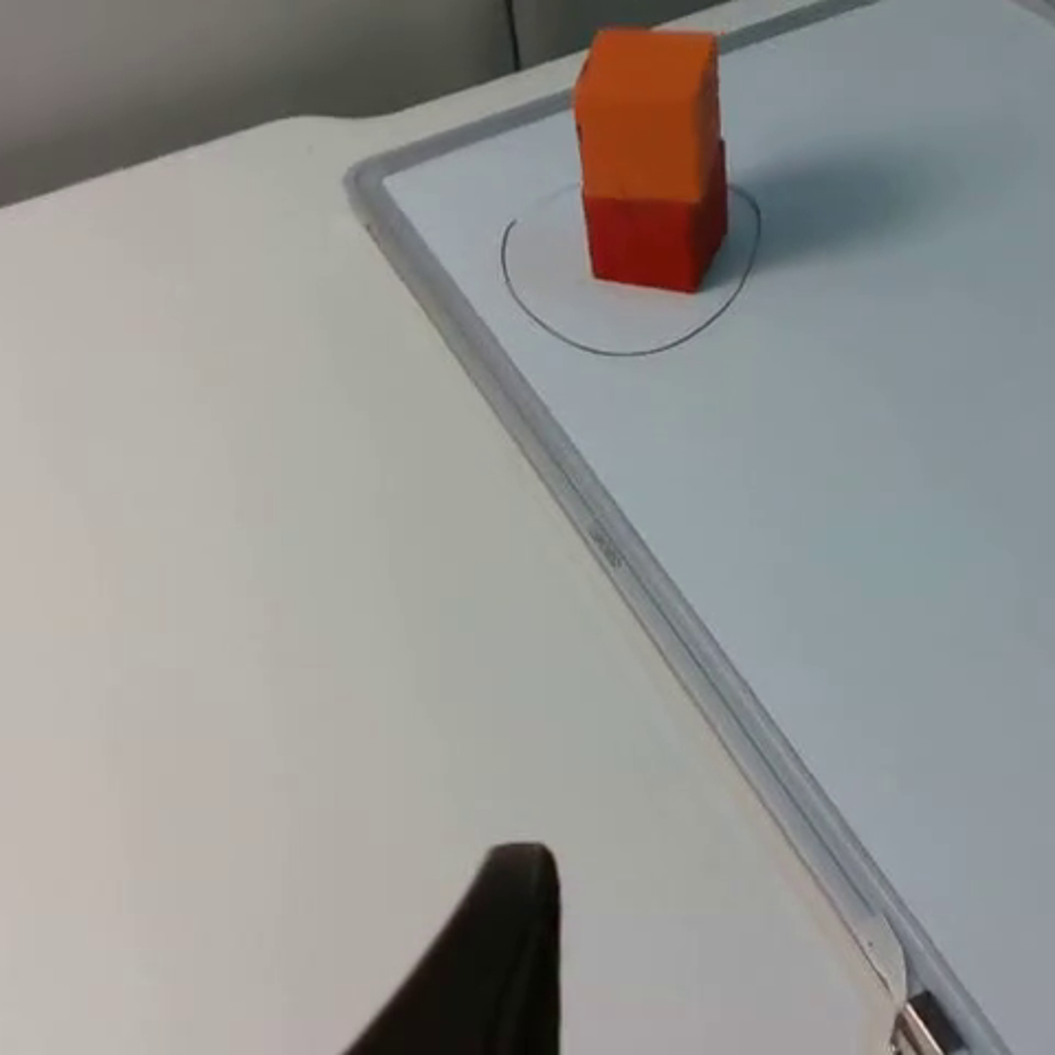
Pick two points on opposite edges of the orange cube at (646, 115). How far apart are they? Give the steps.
Real span: about 5.8 cm
Opposite edges: (574, 115), (717, 115)
Span in the image = 717 - 574 = 143 px
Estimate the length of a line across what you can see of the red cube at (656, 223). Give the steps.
Real span: about 6.3 cm
Opposite edges: (588, 231), (726, 216)
Span in the image = sqrt((726 - 588)^2 + (231 - 216)^2) = 139 px
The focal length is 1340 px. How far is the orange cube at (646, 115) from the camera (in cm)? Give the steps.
Depth = focal length * real span / span in the image = 1340 * 5.8 / 143 = 54.3 cm
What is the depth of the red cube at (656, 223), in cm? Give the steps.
Depth = focal length * real span / span in the image = 1340 * 6.3 / 139 = 60.7 cm
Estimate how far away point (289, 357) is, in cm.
61.1
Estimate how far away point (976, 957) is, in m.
0.400
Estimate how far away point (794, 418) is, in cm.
55.0
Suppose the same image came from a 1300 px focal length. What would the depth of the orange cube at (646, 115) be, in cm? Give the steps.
Depth = focal length * real span / span in the image = 1300 * 5.8 / 143 = 52.7 cm
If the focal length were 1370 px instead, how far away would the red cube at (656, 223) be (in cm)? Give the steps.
Depth = focal length * real span / span in the image = 1370 * 6.3 / 139 = 62.1 cm
